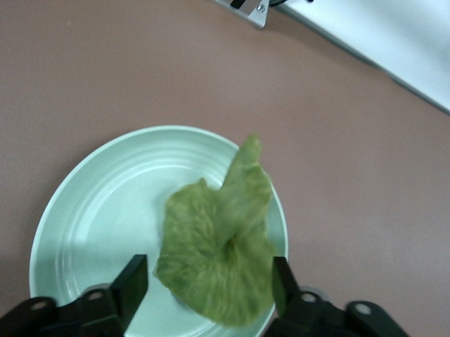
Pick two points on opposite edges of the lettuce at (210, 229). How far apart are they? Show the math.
Actual size ≈ 8.0 cm
Edge pixels: (163, 228), (265, 231)
Apparent size = √((265 - 163)² + (231 - 228)²) = 102 px
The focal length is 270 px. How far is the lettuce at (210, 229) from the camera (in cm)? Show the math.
Depth = focal length × actual size / apparent size = 270 × 8.0 / 102 = 21.2 cm
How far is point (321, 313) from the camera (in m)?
0.104
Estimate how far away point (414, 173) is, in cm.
40.3
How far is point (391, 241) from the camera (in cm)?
35.9
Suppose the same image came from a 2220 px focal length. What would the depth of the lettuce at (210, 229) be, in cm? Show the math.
Depth = focal length × actual size / apparent size = 2220 × 8.0 / 102 = 174.1 cm
